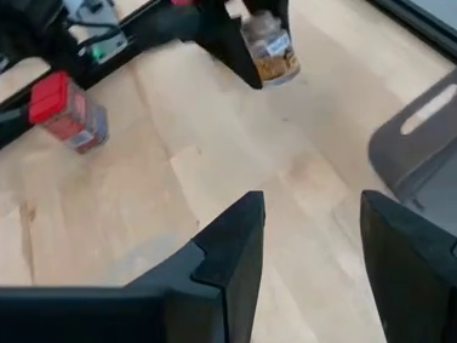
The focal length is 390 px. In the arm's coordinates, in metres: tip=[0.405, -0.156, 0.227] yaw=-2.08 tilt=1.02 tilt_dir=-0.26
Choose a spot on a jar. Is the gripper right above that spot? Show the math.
Jar: at (270, 47)
Where the gripper would land: (403, 330)
Gap right in the image ≈ -0.060 m
Gap up in the image ≈ 0.204 m
Image right, in the arm's axes = (cos(yaw), sin(yaw)) = (cos(-2.08), sin(-2.08)) = (-0.487, -0.873)
Image up, in the arm's axes = (-sin(yaw), cos(yaw)) = (0.873, -0.487)
Move = gap right * image right + gap up * image up = -0.060 * (-0.487, -0.873) + 0.204 * (0.873, -0.487) = (0.207, -0.047) m
New position = tip + move = (0.405, -0.156) + (0.207, -0.047) = (0.612, -0.203) m
Distance to move = sqrt(0.207^2 + (-0.047)^2) = 0.212 m
Lined up (within 0.02 m)? 0.212 >= 0.02, so no
